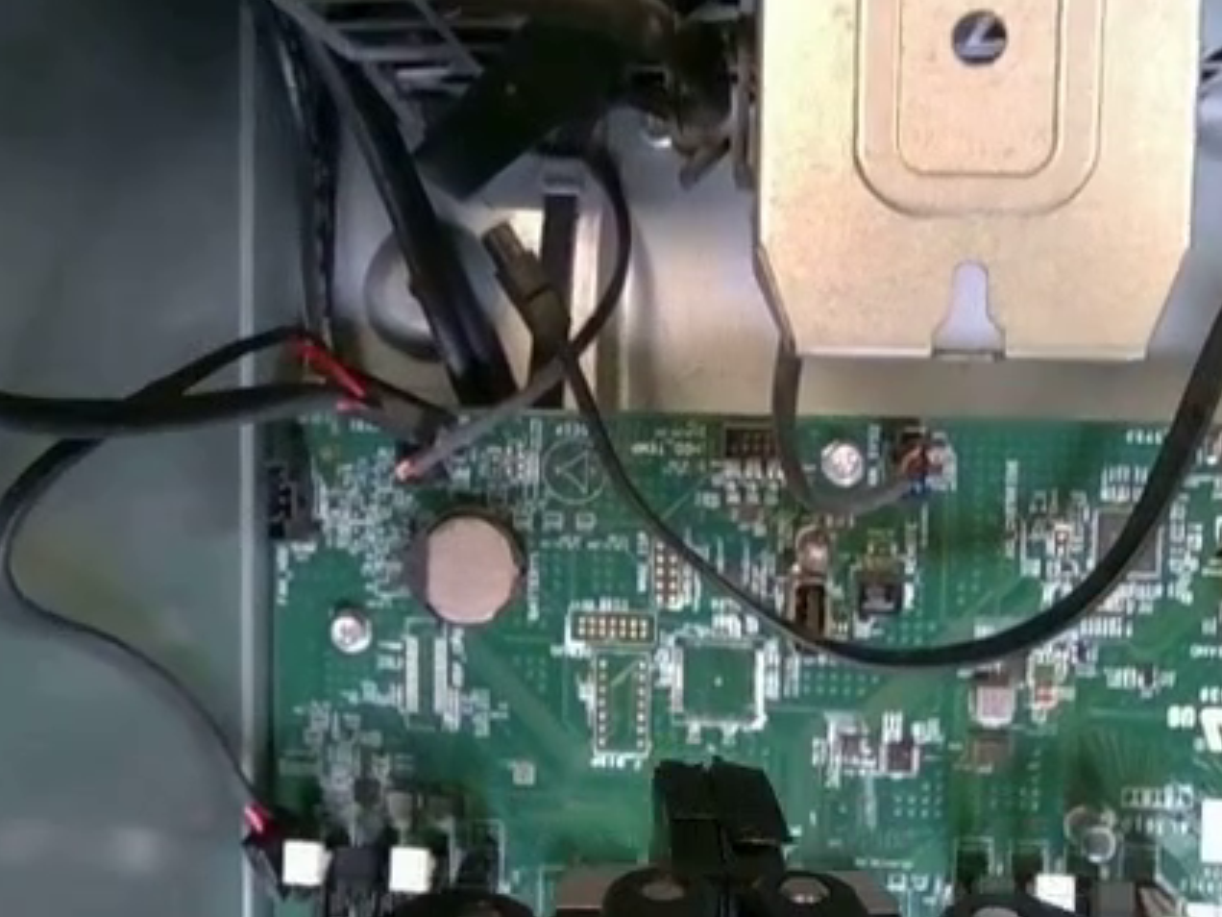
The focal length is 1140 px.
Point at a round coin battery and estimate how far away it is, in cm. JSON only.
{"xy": [468, 566], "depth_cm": 21.7}
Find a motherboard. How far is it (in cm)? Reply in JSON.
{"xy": [917, 604], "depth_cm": 21.3}
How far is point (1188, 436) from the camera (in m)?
0.187
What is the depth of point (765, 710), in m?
0.218
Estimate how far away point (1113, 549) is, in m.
0.196
